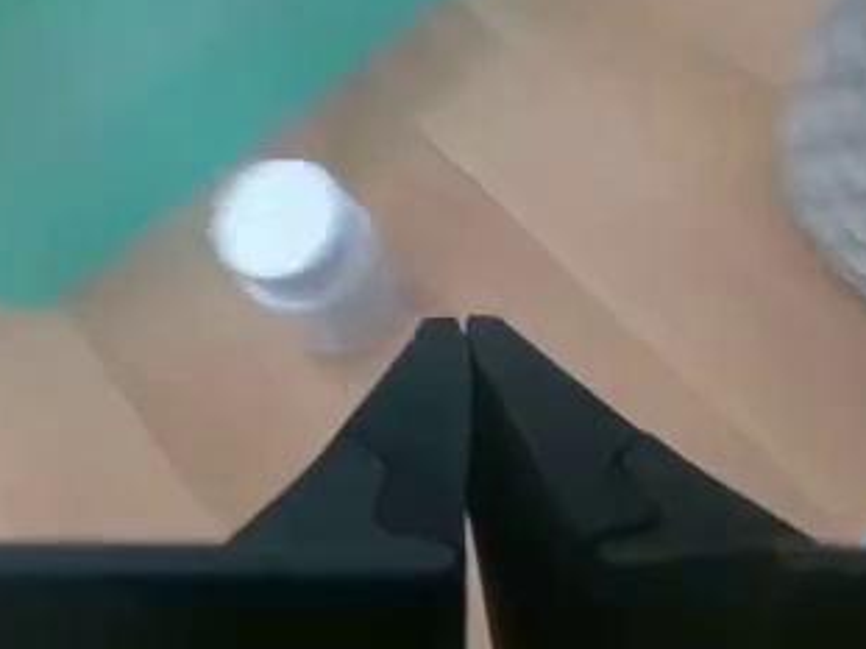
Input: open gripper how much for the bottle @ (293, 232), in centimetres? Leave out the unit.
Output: 3.8
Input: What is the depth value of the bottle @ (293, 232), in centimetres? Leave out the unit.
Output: 24.0
